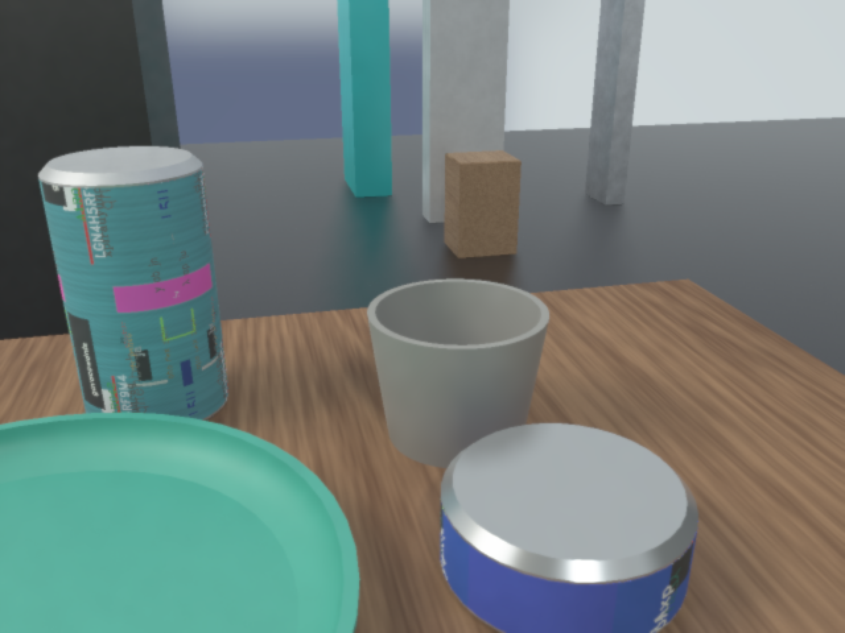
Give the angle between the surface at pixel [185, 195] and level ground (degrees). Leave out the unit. 90
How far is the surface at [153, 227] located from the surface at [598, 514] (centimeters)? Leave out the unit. 20.4
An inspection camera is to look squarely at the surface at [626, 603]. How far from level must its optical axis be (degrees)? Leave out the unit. 0
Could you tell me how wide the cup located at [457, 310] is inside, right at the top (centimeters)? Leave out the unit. 7.2
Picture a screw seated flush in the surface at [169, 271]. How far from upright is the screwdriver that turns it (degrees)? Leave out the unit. 90
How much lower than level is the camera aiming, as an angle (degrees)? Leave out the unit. 23
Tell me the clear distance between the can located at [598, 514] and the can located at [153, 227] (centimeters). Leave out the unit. 13.4
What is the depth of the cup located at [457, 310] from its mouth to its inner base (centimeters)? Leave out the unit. 5.5
